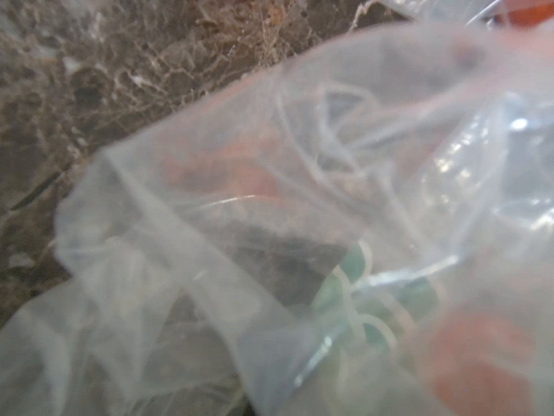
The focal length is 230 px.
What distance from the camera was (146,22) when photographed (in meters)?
0.093

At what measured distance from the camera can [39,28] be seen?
0.274 ft

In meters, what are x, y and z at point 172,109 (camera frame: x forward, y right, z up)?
(0.095, -0.042, 0.037)

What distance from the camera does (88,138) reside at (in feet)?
0.285

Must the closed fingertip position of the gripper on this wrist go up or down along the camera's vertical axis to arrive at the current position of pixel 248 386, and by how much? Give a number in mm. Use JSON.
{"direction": "down", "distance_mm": 19}

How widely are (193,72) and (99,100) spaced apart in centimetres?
3.6

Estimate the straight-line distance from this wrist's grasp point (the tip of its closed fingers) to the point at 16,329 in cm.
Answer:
9.2

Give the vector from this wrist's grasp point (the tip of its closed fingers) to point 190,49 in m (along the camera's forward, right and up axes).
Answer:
(0.002, -0.039, 0.112)

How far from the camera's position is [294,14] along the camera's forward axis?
0.110m

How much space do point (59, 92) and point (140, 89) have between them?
0.083 ft

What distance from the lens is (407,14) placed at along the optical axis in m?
0.129

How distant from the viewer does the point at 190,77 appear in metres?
0.097

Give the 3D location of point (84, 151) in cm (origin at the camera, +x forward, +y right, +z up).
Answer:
(8.7, -7.0, 1.9)

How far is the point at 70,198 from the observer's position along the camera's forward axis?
3.35 inches

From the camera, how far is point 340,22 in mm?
117

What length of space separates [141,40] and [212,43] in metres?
0.027

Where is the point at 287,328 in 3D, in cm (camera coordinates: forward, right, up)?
(9.9, 0.5, -4.8)

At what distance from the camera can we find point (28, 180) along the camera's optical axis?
0.269 feet

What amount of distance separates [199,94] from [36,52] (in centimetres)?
5.4

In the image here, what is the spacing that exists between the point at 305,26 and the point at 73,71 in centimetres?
9.7

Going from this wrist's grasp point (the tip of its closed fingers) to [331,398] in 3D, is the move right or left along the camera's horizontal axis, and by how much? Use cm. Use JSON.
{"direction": "right", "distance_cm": 2.0}
